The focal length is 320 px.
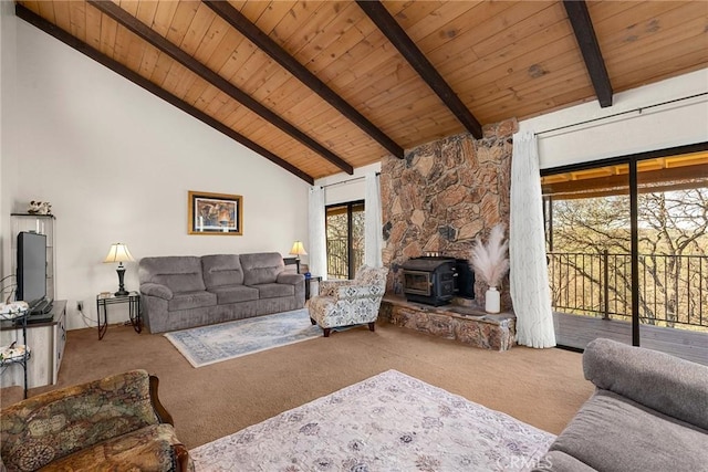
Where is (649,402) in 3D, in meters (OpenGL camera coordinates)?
(1.28, -0.73, -1.41)

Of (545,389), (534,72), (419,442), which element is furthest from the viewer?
(534,72)

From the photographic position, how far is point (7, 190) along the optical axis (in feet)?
11.5

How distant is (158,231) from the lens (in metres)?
5.07

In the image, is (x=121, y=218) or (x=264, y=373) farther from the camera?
(x=121, y=218)

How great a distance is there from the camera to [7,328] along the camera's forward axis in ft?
8.45

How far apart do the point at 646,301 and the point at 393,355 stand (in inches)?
119

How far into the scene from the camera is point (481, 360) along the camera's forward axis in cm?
312

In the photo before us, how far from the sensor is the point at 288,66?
11.9 ft

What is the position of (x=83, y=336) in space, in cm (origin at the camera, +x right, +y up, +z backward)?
(-337, -126, -405)

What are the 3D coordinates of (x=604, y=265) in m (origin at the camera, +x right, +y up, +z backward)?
(3.19, -0.38, -4.14)

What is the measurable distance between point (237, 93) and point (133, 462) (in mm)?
4421

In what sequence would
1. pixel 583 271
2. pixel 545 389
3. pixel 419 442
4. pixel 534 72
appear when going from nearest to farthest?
pixel 419 442
pixel 545 389
pixel 534 72
pixel 583 271

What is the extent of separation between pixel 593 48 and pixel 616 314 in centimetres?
326

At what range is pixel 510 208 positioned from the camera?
3633 millimetres

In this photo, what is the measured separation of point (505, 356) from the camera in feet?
10.5

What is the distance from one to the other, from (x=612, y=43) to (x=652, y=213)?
1.84m

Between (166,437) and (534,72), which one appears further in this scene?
(534,72)

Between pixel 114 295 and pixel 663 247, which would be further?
pixel 114 295

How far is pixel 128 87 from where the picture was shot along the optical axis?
4.79 m

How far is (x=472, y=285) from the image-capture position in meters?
4.09

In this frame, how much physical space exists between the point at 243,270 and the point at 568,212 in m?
4.86

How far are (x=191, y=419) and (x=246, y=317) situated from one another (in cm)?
279
